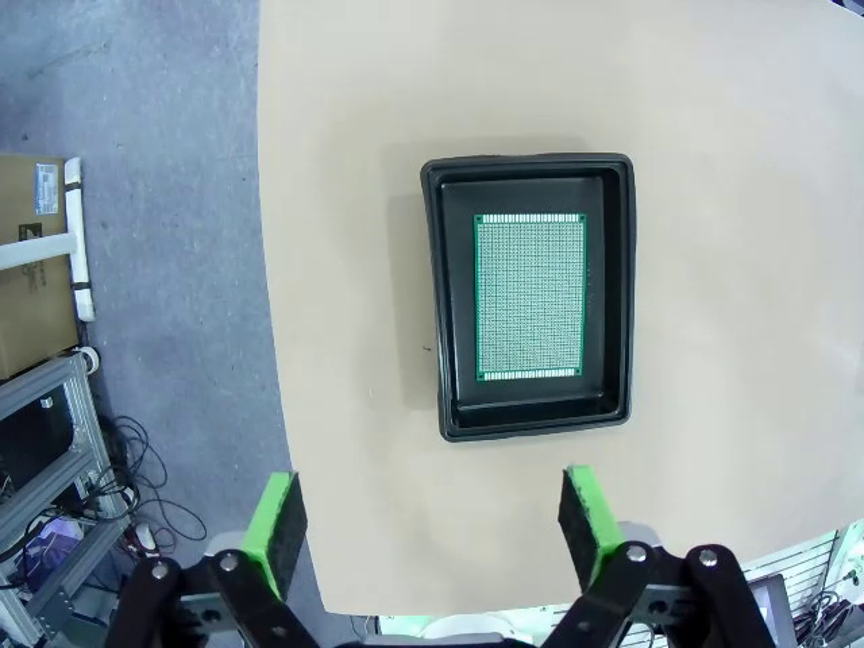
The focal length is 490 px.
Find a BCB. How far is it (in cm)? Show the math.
Location: (529, 299)
Edges: (529, 213), (532, 376)
Span in pixels = sqrt((532 - 529)^2 + (376 - 213)^2) = 163 px
Actual span: about 11.8 cm
Depth = focal length * actual span / span in pixels = 490 * 11.8 / 163 = 35.5 cm
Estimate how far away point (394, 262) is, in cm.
33.3
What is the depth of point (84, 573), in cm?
100.8
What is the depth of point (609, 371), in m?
0.342
